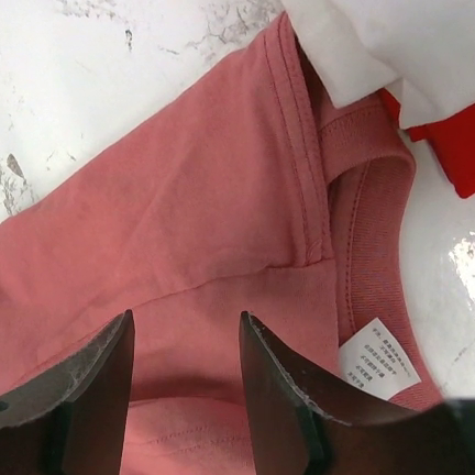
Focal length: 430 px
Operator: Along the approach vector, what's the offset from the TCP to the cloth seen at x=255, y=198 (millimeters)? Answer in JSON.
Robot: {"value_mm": 36}
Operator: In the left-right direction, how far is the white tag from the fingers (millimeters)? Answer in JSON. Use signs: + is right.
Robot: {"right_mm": 67}
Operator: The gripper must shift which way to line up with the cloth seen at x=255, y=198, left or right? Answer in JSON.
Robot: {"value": "right"}
